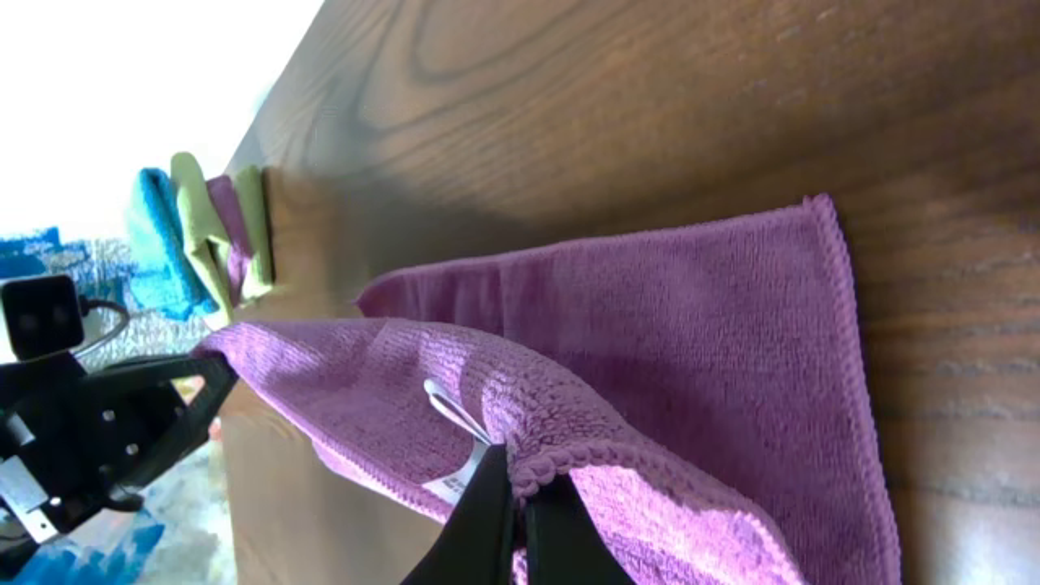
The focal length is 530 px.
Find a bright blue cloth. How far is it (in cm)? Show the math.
Position in the image: (168, 290)
Endpoints: (134, 188), (180, 318)
Apparent size = sqrt((180 - 134)^2 + (318 - 188)^2) = 138 px
Actual size: about 14.8 cm
Depth = focal length * actual size / apparent size = 530 * 14.8 / 138 = 56.8 cm
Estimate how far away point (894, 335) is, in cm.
12.2
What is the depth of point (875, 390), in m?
0.13
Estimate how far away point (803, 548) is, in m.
0.13
